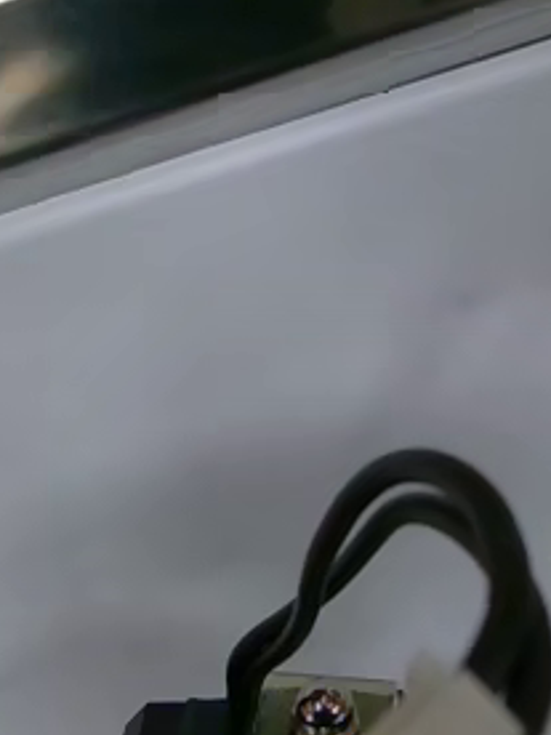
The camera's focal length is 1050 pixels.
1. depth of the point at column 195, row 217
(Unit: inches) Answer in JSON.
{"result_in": 4.0}
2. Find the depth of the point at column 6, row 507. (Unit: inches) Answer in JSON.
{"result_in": 4.5}
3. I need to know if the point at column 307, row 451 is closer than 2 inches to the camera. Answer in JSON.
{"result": false}
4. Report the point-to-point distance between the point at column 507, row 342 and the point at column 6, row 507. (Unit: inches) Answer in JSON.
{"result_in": 2.2}
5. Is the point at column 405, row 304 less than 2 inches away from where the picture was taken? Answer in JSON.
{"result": false}
